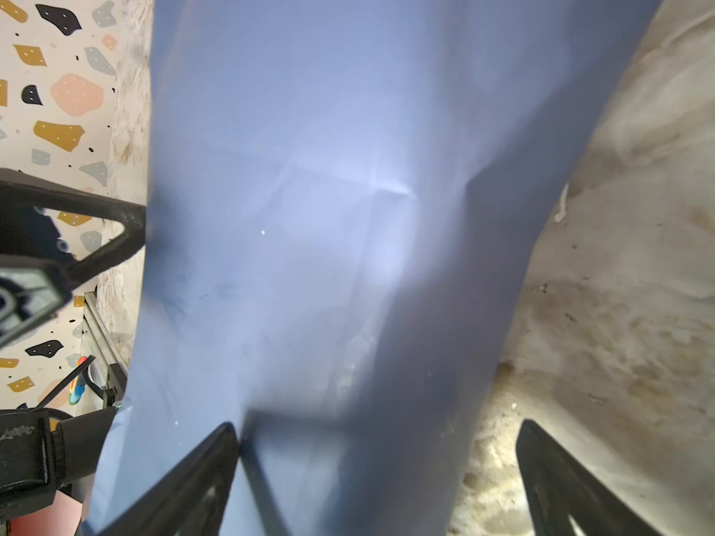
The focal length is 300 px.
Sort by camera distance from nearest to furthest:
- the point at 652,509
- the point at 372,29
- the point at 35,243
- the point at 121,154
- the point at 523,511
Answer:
the point at 372,29
the point at 652,509
the point at 523,511
the point at 35,243
the point at 121,154

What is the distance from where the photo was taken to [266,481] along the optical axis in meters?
0.10

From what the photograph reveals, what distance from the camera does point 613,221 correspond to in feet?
0.31

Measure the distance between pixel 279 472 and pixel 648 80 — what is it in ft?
0.54

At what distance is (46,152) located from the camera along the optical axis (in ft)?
1.65

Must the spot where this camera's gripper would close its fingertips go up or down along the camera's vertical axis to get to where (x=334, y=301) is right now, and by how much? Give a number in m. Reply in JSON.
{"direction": "up", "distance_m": 0.042}

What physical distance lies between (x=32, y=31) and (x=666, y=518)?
767 mm

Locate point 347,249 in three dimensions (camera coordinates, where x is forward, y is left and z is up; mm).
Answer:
(73, 2, 4)

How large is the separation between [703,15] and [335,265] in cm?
12.8

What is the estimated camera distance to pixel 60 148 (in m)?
0.51

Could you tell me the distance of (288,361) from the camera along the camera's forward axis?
9.0 centimetres

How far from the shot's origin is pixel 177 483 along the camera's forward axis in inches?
2.83

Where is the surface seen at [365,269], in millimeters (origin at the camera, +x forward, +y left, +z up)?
(72, -2, 0)

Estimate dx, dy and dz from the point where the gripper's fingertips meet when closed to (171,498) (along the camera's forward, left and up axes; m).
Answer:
(-0.026, 0.046, 0.003)

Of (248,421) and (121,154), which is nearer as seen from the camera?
(248,421)

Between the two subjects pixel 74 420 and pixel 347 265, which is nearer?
pixel 347 265

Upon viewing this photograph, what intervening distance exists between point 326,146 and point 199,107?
0.176ft

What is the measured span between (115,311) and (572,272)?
0.57 m

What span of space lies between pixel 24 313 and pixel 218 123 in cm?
9.3

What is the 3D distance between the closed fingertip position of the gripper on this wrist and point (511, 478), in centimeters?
6.5

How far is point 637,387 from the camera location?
0.295 feet

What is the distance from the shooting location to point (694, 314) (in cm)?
8.2

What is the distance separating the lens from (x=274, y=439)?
96mm

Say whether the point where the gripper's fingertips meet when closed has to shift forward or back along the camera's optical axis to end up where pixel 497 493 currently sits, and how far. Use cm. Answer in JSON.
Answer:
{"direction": "forward", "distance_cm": 2.3}

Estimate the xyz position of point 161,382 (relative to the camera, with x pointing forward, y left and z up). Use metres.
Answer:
(0.135, 0.083, -0.046)

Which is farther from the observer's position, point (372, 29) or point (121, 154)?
point (121, 154)

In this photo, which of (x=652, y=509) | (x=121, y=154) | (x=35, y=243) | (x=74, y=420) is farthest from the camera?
(x=121, y=154)
